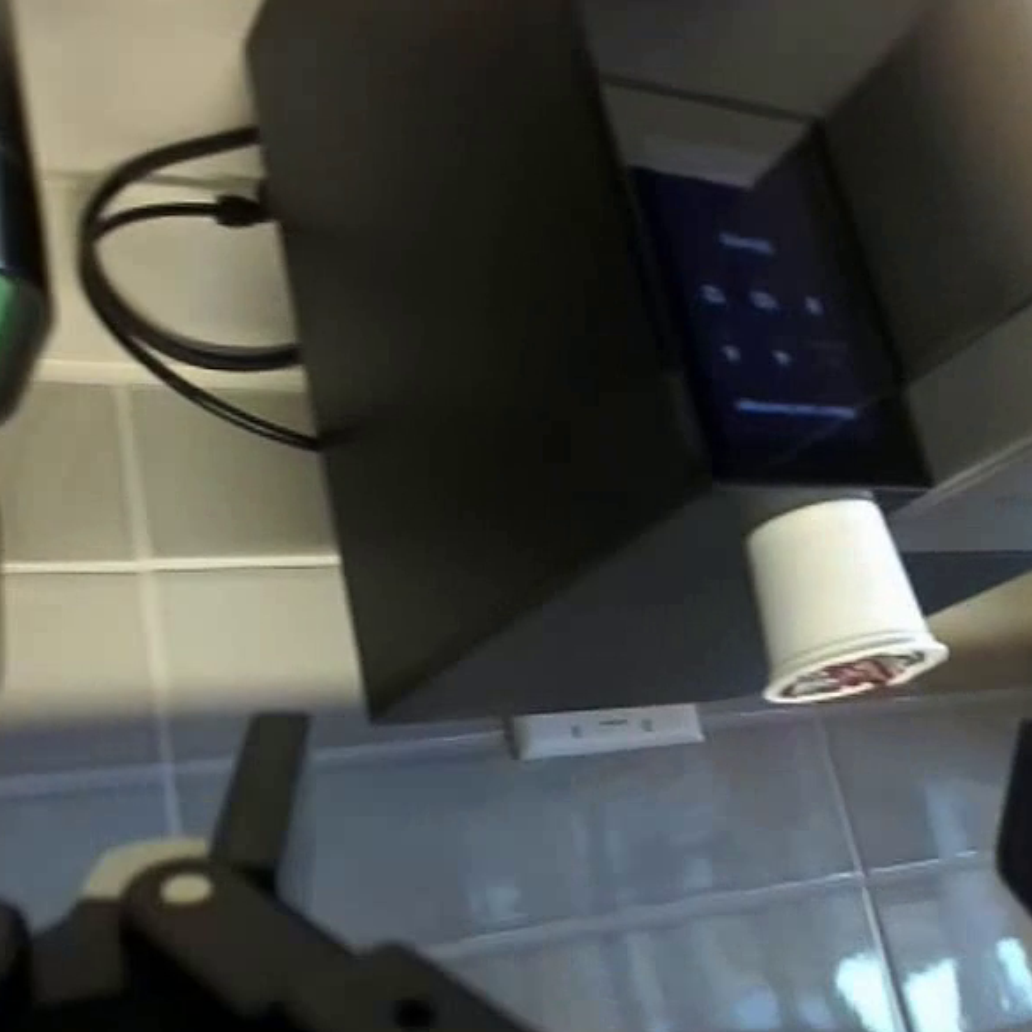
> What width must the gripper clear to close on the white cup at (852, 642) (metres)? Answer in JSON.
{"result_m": 0.041}
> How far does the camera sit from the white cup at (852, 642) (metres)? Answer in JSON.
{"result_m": 0.336}
